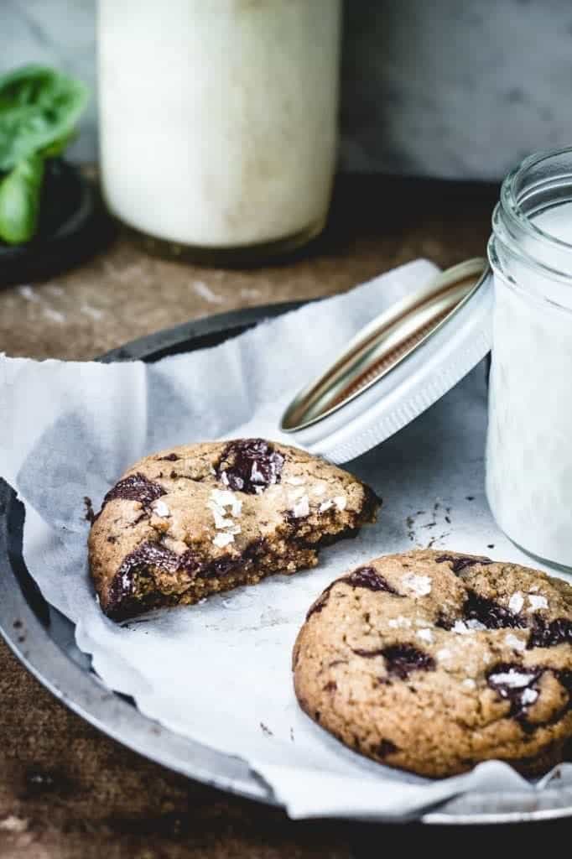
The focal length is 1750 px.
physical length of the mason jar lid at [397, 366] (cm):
6.7
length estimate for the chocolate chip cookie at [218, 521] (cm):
7.5
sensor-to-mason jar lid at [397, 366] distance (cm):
45.9
